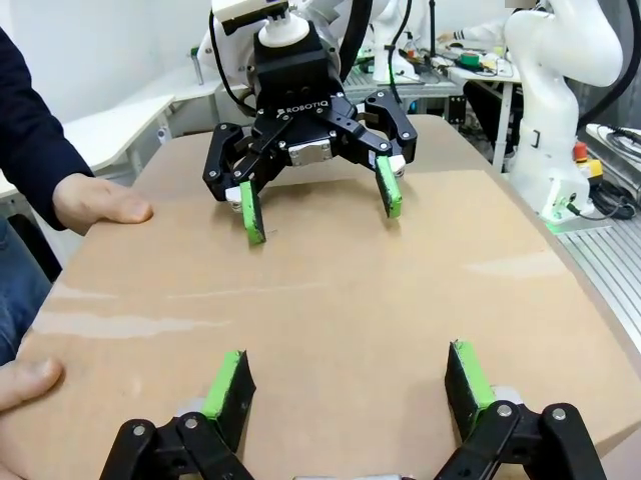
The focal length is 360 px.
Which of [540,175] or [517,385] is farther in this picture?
[540,175]

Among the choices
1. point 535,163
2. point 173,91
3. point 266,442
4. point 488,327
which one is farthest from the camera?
point 173,91

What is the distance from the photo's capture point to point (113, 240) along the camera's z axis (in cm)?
25.2

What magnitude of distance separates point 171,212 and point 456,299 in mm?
226

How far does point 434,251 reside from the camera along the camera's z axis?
0.672 ft

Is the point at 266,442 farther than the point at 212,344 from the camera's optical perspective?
No

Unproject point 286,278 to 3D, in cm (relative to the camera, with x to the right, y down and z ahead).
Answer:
(-2.2, 1.1, 19.5)

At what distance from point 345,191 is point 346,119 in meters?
0.057

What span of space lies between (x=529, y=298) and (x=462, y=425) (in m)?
0.088

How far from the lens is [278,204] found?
0.277 meters

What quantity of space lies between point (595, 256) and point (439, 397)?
0.611m

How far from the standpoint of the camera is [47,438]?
0.383 ft

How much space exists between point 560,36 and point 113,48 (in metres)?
2.503

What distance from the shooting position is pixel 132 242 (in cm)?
24.7

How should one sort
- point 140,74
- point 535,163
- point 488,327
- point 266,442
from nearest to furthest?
point 266,442, point 488,327, point 535,163, point 140,74

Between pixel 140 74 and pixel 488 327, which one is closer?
pixel 488 327

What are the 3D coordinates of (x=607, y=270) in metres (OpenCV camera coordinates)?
(0.500, 0.022, 0.514)

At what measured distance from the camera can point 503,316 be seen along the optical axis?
0.162 meters

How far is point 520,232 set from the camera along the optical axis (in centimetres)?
21.2

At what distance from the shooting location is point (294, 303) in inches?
7.10

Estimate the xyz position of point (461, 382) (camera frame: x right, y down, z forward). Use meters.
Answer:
(0.048, 0.045, 0.120)

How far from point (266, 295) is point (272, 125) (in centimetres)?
14.6

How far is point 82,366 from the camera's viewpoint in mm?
151
